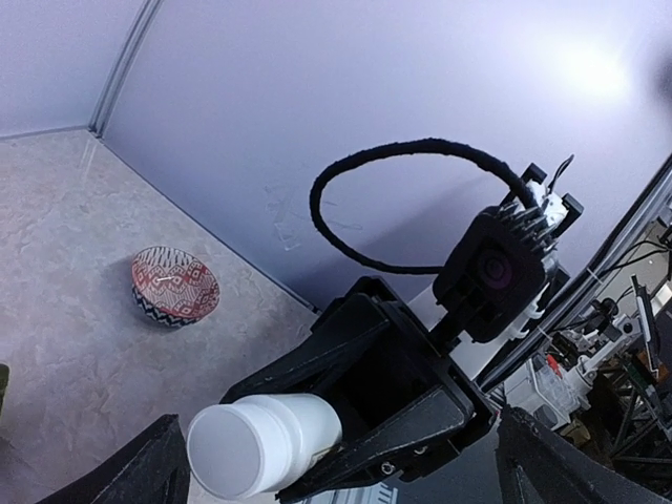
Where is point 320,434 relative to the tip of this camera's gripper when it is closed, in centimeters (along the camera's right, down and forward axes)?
(-0.7, 1.0, 1.9)

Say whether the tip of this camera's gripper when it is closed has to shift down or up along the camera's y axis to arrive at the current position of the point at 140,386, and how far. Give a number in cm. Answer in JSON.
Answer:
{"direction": "down", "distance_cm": 9.1}

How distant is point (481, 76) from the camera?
54.1 cm

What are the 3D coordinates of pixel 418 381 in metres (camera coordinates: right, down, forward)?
(0.036, 0.057, 0.155)

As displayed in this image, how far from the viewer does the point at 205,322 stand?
18.49 inches

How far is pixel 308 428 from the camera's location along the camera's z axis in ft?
0.356

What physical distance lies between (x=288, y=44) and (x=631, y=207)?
70.3 cm

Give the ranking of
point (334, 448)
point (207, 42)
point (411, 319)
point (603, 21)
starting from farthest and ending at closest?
1. point (207, 42)
2. point (603, 21)
3. point (411, 319)
4. point (334, 448)

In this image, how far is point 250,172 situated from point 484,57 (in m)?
0.472

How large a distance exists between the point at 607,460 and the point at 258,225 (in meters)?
3.486

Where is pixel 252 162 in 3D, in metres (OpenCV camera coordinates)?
(-0.160, -0.170, 0.675)

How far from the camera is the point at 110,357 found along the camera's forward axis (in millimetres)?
339

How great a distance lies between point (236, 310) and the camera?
53.1cm

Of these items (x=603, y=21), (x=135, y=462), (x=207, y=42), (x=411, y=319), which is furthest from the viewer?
(x=207, y=42)

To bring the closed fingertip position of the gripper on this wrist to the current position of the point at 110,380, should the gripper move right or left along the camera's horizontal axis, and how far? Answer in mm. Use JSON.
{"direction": "left", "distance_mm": 235}

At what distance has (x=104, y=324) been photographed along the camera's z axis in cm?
36.4

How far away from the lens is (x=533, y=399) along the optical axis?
2.238ft

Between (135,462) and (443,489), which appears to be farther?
(443,489)

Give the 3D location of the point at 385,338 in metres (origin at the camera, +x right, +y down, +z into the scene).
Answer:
(0.022, 0.039, 0.166)

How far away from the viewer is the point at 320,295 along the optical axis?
2.393ft

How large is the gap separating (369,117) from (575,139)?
1.212 feet

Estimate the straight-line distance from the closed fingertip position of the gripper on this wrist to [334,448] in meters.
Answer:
0.033

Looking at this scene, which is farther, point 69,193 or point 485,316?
point 69,193

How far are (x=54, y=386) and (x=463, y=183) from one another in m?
0.643

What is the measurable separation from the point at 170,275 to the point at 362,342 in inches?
15.25

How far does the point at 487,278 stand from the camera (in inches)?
5.09
